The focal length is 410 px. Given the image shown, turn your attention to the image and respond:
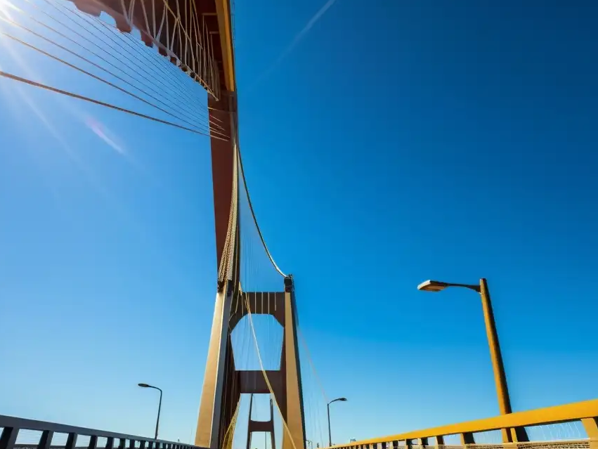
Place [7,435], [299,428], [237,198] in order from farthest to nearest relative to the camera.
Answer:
[299,428]
[237,198]
[7,435]

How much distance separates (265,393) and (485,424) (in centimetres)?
4410

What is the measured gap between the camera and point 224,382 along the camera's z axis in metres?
34.3

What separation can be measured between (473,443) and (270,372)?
39.3 metres

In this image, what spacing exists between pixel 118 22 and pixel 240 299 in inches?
1196

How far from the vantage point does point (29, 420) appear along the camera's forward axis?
6.66 m

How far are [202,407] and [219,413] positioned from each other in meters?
2.32

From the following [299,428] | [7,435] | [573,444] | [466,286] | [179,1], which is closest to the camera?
[573,444]

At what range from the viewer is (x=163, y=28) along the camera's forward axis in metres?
11.3

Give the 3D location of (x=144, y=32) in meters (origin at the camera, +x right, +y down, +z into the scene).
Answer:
(-3.42, -4.22, 9.00)

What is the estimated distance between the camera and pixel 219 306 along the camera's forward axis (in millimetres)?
30445

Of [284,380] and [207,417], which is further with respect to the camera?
[284,380]

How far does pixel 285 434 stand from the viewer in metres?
36.9

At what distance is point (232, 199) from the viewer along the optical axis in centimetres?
2374

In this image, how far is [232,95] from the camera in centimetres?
1778

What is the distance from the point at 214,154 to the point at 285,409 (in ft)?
94.3

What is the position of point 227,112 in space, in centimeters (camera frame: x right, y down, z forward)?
(-323, -501, 1829)

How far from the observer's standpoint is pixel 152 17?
10.7m

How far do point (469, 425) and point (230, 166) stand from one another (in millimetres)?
17350

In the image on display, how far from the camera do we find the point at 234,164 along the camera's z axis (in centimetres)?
2112

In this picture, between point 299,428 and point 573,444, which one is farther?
point 299,428

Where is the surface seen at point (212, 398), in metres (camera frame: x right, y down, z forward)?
(-6.05, 12.13, 28.14)

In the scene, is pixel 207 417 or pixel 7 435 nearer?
pixel 7 435
